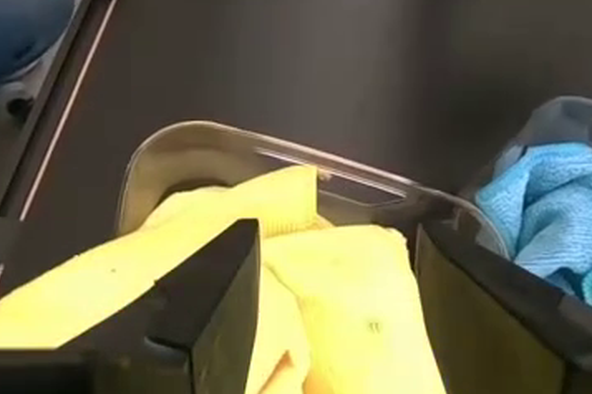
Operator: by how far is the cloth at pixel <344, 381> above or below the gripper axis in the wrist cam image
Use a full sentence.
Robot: The TCP, moving up or down in the tool frame to center on the cloth at pixel <344, 381>, needs to go 8.0 centimeters down.
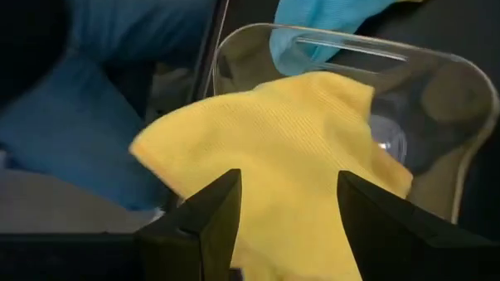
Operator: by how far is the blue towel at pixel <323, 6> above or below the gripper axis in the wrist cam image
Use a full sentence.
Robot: The TCP, moving up or down in the tool frame to center on the blue towel at pixel <323, 6>, needs to go 7.9 centimeters up.
